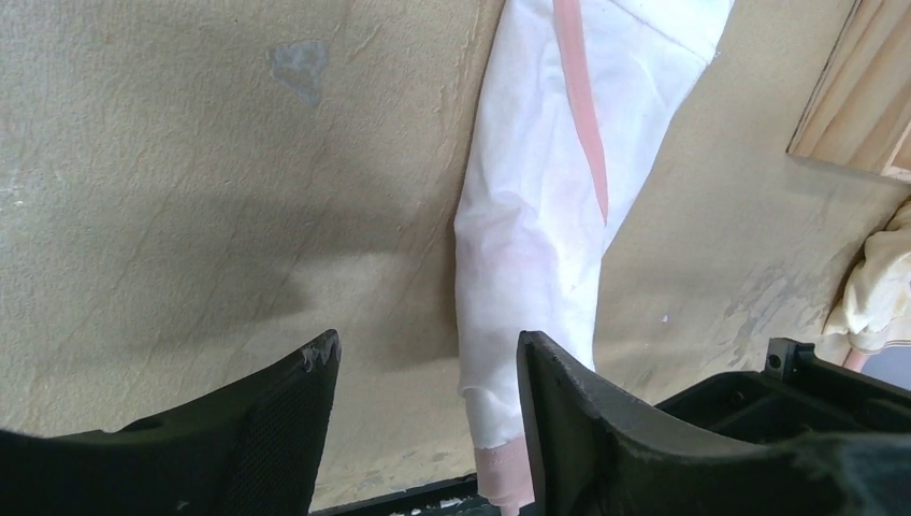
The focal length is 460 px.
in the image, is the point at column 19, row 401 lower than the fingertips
Yes.
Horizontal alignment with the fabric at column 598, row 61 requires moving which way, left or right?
Right.
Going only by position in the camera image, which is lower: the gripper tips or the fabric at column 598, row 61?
The gripper tips.
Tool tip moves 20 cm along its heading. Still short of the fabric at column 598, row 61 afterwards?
No.
